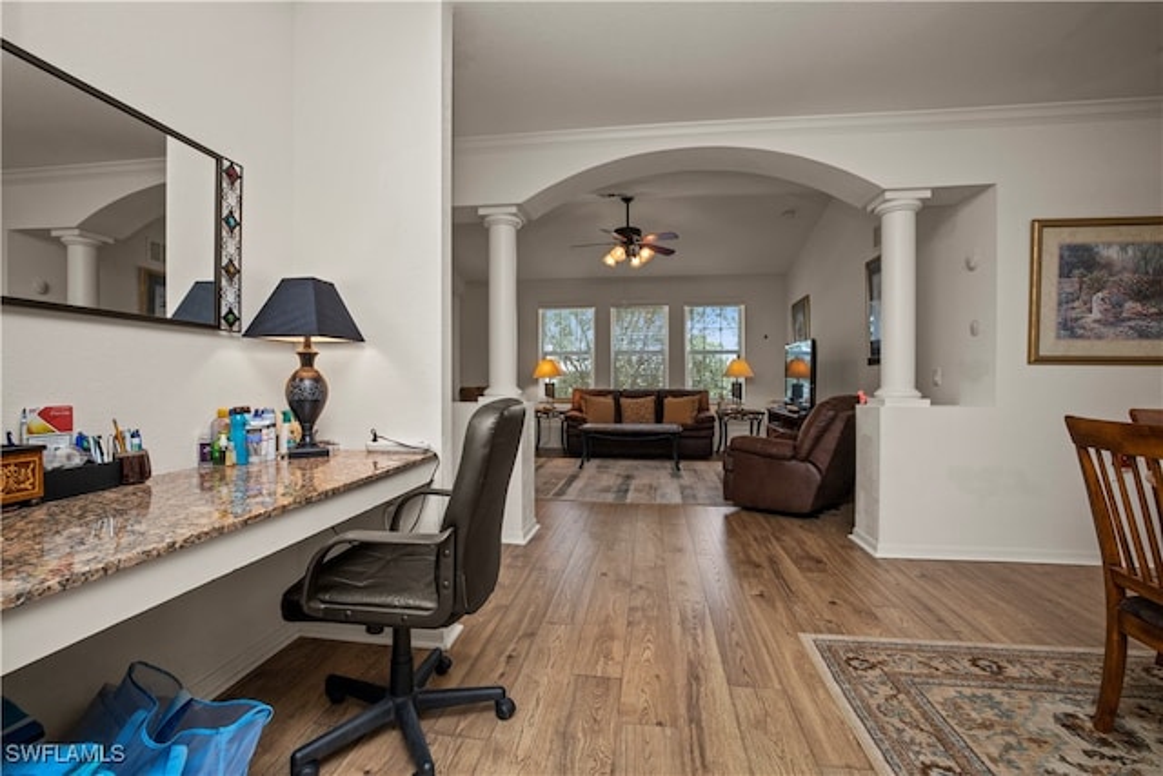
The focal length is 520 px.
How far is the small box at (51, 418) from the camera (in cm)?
125.9
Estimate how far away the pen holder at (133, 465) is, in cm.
141.0
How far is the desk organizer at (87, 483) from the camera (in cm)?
126.4
